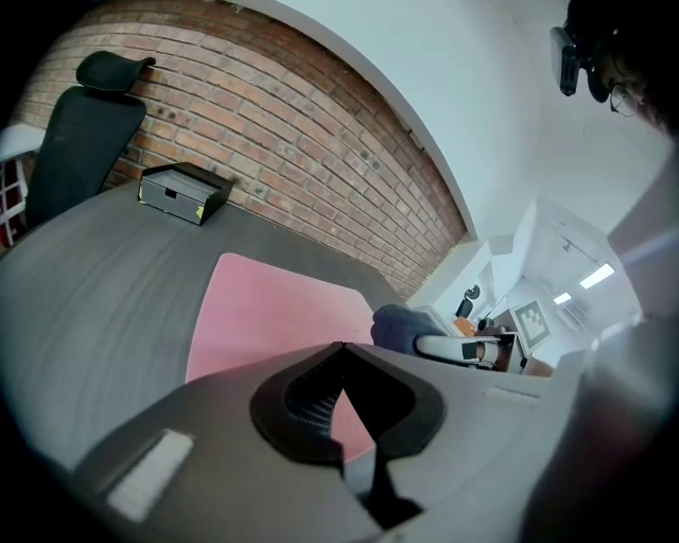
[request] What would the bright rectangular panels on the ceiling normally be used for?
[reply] They are normally used to light up the room.
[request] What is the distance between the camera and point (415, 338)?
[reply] approx. 18.8cm
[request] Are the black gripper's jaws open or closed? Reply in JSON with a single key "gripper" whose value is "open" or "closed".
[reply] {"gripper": "closed"}
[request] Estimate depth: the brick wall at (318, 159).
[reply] approx. 55.3cm
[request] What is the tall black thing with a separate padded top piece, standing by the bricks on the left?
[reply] An office chair with a headrest
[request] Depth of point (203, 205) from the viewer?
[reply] approx. 29.8cm
